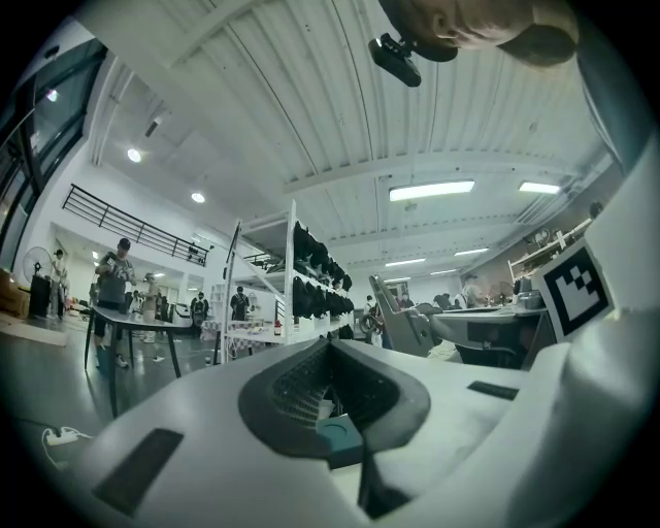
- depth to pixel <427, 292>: 514.6cm
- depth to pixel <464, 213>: 274.8cm
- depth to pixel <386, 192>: 228.4cm
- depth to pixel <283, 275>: 101.1cm
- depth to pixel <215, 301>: 484.6cm
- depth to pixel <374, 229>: 343.7cm
